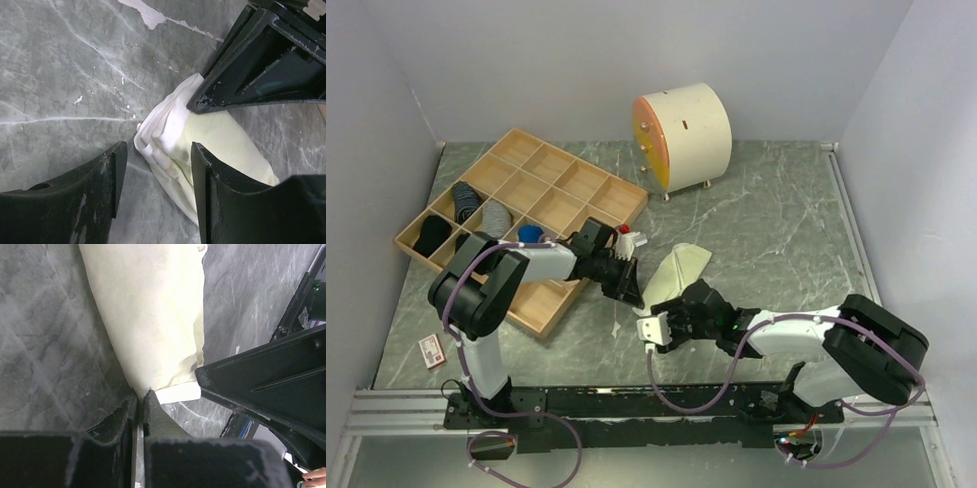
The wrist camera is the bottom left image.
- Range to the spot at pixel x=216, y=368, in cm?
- 14.8 centimetres.
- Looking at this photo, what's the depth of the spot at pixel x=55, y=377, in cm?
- 10.9 centimetres.
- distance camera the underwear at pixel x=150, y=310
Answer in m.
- 0.120 metres.
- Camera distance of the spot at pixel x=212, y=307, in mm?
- 196 millimetres.
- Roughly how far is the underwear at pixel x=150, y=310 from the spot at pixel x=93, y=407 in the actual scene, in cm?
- 6.7 centimetres.
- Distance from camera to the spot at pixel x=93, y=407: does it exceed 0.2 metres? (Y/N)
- N.
